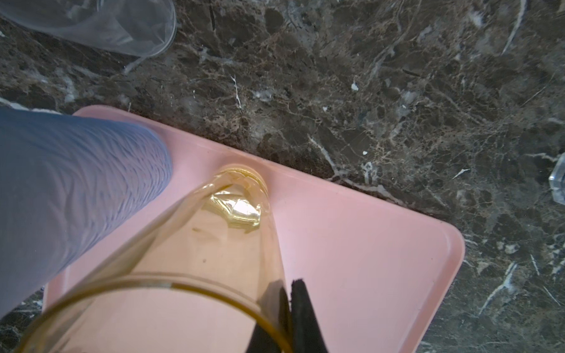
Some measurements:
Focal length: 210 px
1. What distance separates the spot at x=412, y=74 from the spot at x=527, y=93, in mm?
115
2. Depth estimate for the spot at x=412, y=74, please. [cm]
18.5
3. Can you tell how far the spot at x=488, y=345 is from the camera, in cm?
25.6
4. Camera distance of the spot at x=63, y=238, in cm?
8.6
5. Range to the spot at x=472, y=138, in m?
0.199
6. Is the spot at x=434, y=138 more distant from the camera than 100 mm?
yes
